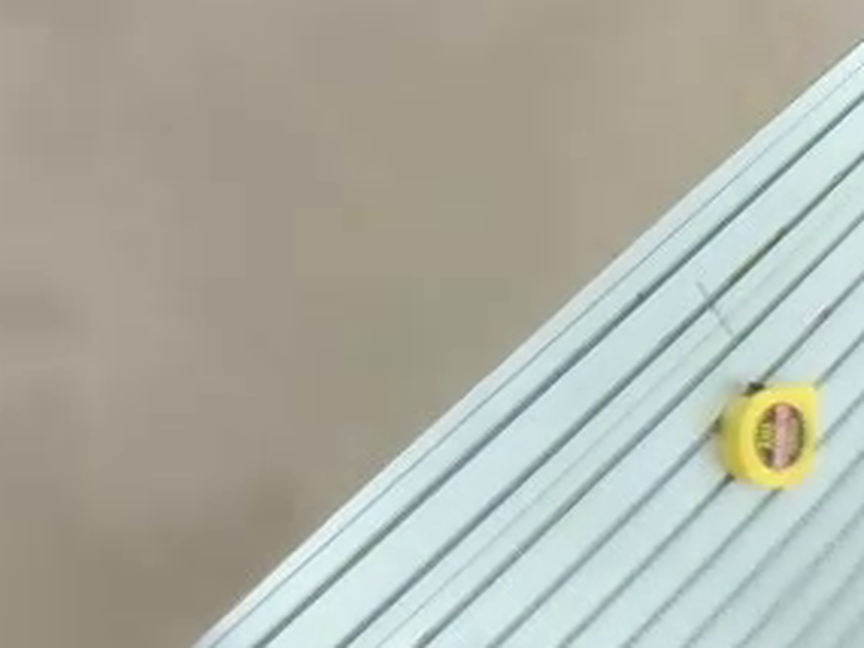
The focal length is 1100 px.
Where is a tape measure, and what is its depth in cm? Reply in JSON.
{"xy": [765, 422], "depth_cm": 61.6}
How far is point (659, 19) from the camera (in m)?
0.425
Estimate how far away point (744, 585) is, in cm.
64.8
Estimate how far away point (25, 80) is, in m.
0.333
